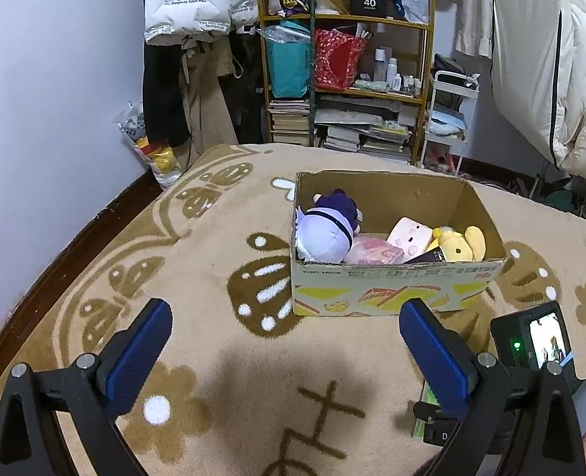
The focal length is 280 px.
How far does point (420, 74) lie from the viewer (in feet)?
3.190

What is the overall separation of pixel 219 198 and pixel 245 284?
0.189 m

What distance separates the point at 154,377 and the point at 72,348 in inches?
5.90

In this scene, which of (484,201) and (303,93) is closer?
(484,201)

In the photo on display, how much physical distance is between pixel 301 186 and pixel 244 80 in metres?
1.026

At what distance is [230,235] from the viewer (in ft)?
1.360

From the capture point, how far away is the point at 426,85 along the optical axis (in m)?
0.890

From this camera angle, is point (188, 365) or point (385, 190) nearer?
point (188, 365)

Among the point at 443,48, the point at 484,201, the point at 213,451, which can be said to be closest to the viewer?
the point at 213,451

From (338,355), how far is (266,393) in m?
0.090

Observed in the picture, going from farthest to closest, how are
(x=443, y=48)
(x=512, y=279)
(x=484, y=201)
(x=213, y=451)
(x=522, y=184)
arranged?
(x=522, y=184)
(x=443, y=48)
(x=484, y=201)
(x=512, y=279)
(x=213, y=451)

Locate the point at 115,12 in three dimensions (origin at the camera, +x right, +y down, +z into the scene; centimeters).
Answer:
(-75.8, -95.1, 70.3)

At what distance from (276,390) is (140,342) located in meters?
0.227

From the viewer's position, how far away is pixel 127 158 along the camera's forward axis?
43.04 inches

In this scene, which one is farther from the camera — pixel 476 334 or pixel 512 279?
pixel 512 279

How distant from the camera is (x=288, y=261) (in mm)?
381

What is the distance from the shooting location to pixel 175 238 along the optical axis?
43.5 cm

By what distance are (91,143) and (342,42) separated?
110.1 cm

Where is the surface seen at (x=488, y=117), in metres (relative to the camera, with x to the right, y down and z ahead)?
(1.019, -0.604, 1.077)

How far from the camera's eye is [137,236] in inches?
17.37

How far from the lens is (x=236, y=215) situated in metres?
0.445

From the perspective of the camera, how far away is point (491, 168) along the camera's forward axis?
125.2cm

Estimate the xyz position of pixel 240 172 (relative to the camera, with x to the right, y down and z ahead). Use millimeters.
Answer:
(-110, -139, 571)
